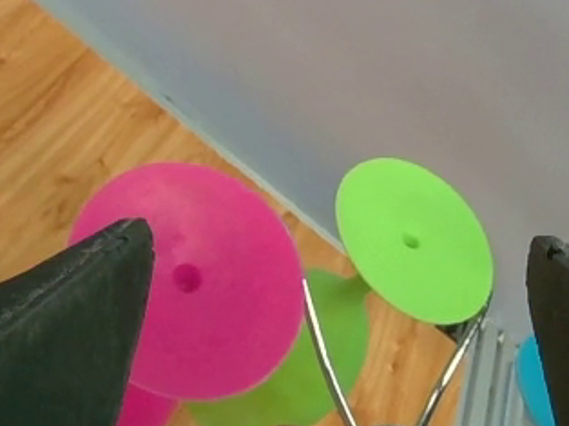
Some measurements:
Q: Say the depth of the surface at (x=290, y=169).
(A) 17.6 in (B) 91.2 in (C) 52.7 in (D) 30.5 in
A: (D) 30.5 in
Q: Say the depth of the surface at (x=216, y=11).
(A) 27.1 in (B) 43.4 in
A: (A) 27.1 in
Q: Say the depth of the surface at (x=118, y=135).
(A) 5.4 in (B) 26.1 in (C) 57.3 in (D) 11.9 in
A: (B) 26.1 in
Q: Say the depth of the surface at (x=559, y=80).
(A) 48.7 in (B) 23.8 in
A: (B) 23.8 in
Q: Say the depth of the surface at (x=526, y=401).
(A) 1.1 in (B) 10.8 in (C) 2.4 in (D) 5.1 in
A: (B) 10.8 in
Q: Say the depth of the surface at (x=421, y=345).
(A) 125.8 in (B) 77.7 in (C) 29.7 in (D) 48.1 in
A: (C) 29.7 in
